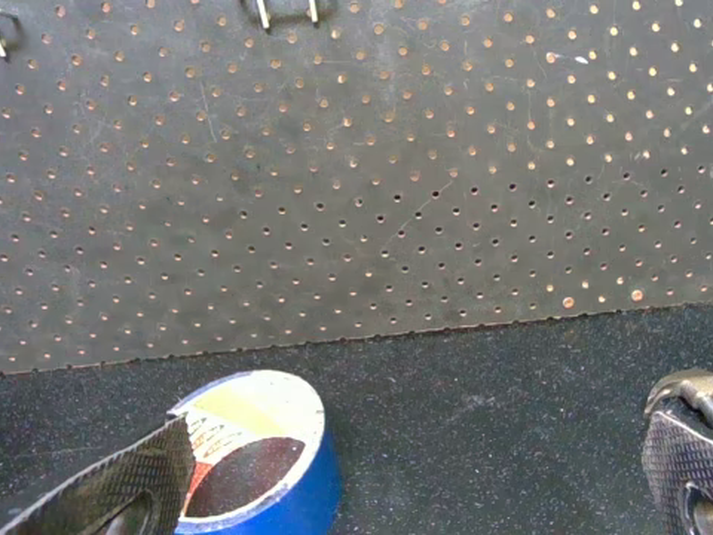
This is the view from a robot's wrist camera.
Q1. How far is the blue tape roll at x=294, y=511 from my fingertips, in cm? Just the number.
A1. 14.0

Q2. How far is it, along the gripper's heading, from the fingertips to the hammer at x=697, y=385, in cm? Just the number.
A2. 14.1

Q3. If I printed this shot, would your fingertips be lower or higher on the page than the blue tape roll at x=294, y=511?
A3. higher

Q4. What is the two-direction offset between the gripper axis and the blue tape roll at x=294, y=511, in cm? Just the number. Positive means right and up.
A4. -5.4, -11.4

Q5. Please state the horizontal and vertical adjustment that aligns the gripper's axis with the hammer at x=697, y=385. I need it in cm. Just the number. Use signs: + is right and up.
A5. +15.5, -11.3

